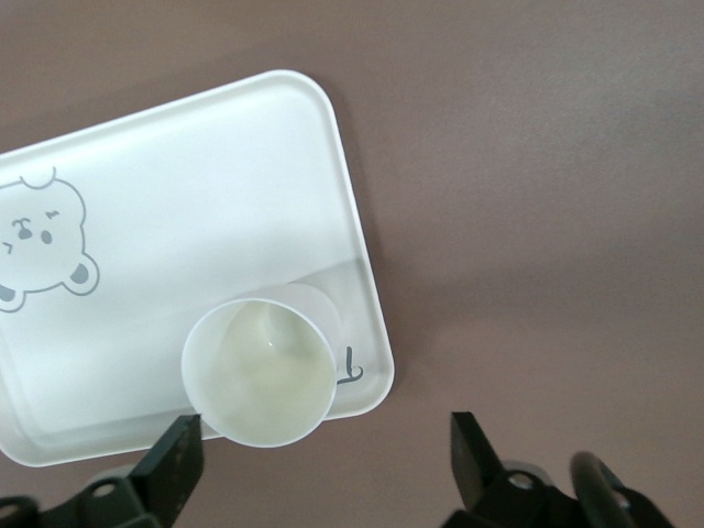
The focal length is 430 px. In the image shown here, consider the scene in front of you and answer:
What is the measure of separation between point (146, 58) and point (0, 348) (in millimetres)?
237

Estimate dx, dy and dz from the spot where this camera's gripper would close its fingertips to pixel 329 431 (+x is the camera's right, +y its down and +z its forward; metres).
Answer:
(-0.007, 0.055, 0.130)

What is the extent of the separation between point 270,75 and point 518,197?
16.5 cm

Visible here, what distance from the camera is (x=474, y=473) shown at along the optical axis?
118 mm

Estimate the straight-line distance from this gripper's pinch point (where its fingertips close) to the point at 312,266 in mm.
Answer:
125

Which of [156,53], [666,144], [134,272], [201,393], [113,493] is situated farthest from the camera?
[134,272]

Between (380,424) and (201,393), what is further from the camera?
(380,424)

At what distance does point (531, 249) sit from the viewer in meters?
0.258

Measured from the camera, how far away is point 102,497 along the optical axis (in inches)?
3.95

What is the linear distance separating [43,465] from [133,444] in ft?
0.246

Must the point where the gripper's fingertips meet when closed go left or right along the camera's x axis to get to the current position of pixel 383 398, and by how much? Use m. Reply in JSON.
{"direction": "right", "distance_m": 0.029}

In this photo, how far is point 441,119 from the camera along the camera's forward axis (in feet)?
0.828

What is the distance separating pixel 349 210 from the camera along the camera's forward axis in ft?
0.866

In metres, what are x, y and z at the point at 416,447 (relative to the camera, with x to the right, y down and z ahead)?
(0.042, 0.123, 0.287)

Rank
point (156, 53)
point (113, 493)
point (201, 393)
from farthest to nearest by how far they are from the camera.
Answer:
point (156, 53) > point (201, 393) > point (113, 493)

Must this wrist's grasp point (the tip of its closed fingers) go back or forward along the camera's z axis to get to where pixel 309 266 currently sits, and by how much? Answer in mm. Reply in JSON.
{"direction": "forward", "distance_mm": 109}

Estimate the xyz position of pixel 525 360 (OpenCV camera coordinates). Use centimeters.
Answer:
(10.8, 6.0, 26.9)

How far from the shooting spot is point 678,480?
269 millimetres

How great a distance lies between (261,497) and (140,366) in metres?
0.129

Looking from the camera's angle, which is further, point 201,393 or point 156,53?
point 156,53

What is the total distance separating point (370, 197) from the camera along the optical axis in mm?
265

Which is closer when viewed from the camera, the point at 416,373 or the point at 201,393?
the point at 201,393

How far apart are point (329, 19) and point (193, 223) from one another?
152 millimetres

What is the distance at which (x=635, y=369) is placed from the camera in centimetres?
26.1

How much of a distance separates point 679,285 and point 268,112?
0.267m

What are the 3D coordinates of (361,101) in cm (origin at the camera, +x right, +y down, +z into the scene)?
(0.4, -9.9, 25.6)

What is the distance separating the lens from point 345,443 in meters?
0.293
